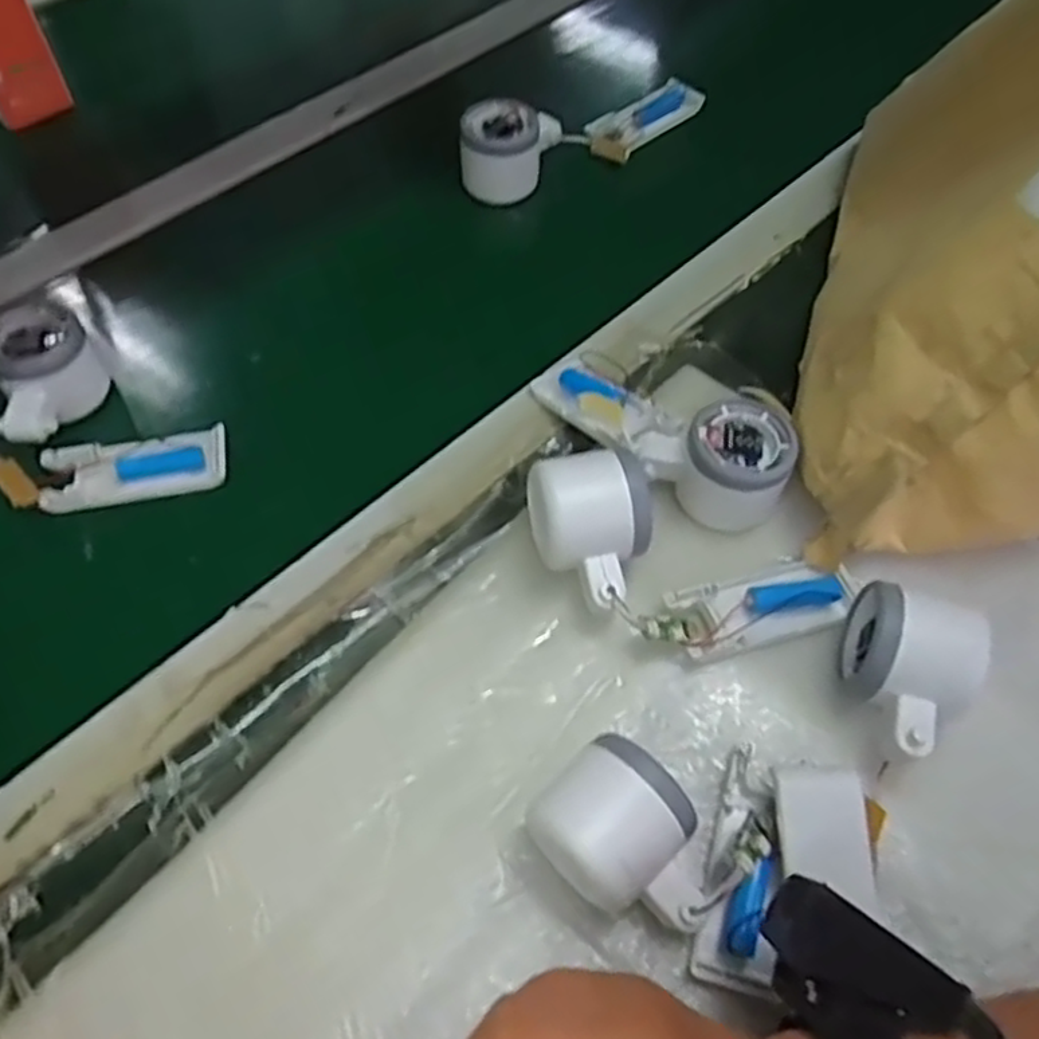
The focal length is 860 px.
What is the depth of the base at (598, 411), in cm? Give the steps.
Endpoints: (541, 376), (683, 461)
Real size: about 9.8 cm
Size in the image = sqrt((683 - 541)^2 + (461 - 376)^2) = 165 px
Distance = focal length * real size / size in the image = 860 * 9.8 / 165 = 51.1 cm
